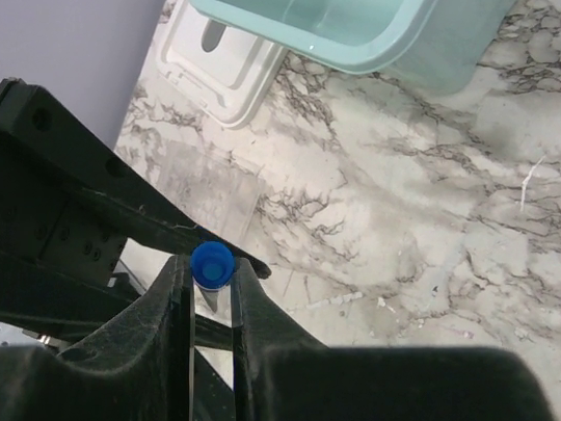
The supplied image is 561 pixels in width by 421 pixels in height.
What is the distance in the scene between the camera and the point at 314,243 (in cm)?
43.1

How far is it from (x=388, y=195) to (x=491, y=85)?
0.365ft

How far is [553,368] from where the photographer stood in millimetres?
307

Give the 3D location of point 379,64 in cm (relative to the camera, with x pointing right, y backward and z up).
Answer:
(5.2, -24.7, 7.8)

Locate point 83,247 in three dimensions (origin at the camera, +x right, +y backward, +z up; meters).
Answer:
(-0.085, -0.186, -0.016)

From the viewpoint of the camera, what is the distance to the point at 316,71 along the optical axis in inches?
17.67

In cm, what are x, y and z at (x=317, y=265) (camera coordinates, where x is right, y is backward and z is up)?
(3.3, -42.6, -5.1)

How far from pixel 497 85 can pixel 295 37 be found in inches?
6.42

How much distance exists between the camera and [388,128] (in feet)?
1.30

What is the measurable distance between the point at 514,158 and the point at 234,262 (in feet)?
0.90

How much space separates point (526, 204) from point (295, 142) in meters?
0.21

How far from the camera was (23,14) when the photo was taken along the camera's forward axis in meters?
0.56

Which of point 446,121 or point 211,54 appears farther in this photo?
point 211,54

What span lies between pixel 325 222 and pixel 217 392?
21.5cm

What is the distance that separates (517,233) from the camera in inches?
12.91

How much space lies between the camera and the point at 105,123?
70.7 cm

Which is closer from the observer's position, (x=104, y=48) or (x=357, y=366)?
(x=357, y=366)

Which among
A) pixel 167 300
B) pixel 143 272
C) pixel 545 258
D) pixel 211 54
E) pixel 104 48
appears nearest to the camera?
pixel 167 300

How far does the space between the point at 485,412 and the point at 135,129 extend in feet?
2.19

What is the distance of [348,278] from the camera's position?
15.93 inches

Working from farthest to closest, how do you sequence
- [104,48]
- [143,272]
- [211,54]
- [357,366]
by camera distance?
[104,48], [143,272], [211,54], [357,366]

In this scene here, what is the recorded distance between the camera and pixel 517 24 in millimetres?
342

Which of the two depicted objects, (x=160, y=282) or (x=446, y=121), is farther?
(x=446, y=121)
